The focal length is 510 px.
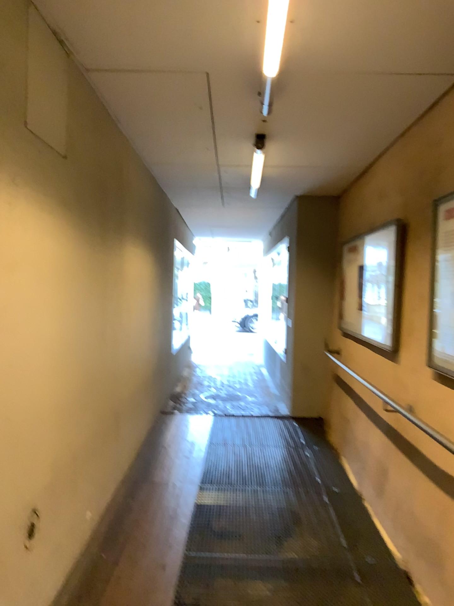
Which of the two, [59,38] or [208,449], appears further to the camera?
[208,449]

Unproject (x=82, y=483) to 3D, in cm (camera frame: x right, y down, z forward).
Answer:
(-79, 98, 274)

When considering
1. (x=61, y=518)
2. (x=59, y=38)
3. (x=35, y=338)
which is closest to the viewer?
(x=35, y=338)

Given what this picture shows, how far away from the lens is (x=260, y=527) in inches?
125

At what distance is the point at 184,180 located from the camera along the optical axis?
4.97 m

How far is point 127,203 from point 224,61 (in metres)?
1.70

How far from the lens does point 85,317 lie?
109 inches

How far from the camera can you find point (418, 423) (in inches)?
114

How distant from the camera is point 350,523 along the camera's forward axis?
328 cm

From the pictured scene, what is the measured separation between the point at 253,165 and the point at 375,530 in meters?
2.92

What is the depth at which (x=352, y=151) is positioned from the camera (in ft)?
12.6

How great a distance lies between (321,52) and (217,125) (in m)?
1.18

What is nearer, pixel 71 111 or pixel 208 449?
pixel 71 111

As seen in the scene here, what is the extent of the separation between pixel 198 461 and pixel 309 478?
0.94 m

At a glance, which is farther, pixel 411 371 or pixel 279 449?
pixel 279 449

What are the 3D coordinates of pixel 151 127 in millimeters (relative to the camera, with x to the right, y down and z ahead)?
(-516, -1167, 3402)

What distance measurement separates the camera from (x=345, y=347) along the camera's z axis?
191 inches

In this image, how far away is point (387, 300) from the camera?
3529 mm

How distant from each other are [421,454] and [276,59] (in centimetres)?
216

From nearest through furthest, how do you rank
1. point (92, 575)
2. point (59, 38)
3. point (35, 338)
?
point (35, 338) → point (59, 38) → point (92, 575)

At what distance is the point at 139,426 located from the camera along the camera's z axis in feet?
15.0

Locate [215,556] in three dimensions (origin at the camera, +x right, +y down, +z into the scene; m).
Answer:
(-0.07, 1.43, 2.83)

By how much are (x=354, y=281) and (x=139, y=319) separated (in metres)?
1.98
